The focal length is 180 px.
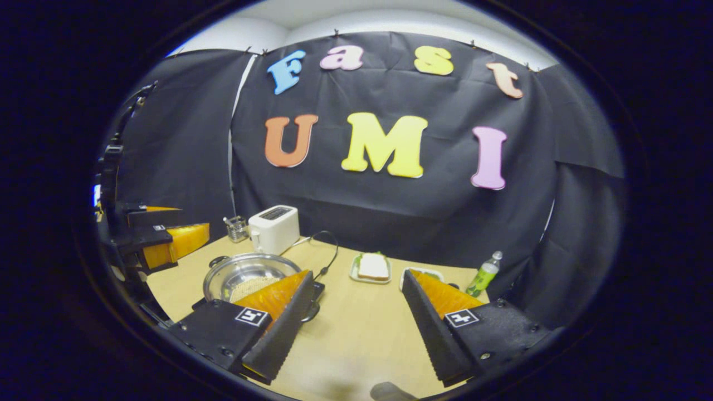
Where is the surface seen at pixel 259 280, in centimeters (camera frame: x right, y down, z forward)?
(-25.4, 22.1, 37.5)

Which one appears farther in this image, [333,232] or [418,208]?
[333,232]

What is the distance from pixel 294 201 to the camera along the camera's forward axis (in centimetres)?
88.0

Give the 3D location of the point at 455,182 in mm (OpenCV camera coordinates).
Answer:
(415, -107, 681)

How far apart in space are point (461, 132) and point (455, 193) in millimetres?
314

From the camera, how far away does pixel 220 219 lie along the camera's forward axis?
78.6 cm

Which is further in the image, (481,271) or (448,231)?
(448,231)

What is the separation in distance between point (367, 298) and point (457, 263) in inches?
21.34

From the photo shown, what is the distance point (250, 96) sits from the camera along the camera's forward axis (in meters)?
0.73

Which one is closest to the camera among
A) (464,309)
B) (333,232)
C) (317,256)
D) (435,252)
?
(464,309)

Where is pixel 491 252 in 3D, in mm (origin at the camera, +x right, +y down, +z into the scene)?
(663, 268, 686)

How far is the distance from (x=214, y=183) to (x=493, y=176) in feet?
4.46

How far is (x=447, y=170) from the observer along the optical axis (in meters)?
0.68

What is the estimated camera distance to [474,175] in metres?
0.65

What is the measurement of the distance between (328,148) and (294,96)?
404 mm

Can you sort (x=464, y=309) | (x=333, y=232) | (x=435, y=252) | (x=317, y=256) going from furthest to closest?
1. (x=333, y=232)
2. (x=435, y=252)
3. (x=317, y=256)
4. (x=464, y=309)

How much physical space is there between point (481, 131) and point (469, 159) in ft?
0.56

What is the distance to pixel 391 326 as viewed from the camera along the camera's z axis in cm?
37.3

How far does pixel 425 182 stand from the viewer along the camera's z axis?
72.2 cm

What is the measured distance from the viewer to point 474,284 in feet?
1.42

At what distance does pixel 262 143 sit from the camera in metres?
0.83

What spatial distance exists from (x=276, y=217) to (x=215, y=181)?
18.54 inches

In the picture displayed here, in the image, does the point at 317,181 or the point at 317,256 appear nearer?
the point at 317,256
